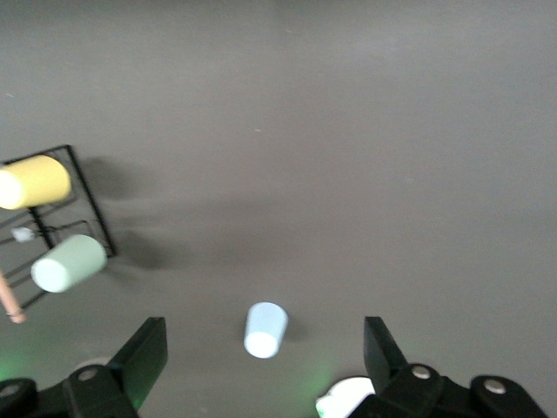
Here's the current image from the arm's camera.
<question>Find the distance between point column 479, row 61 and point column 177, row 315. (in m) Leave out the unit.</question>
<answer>0.716</answer>
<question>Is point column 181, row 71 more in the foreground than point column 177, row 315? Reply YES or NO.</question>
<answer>YES</answer>
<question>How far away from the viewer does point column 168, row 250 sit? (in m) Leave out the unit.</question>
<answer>0.661</answer>
